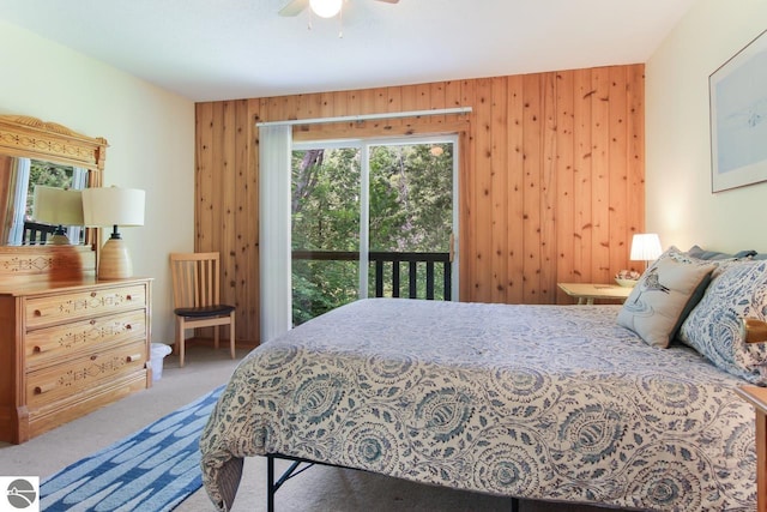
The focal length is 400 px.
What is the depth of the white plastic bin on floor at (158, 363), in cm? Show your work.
Endpoints: (158, 342), (157, 381)
Physical span ≈ 30.7 cm
Span in the image = √((158 - 157)² + (381 - 342)²) = 39 px
Depth = focal length × physical span / span in the image = 400 × 30.7 / 39 = 314.9 cm
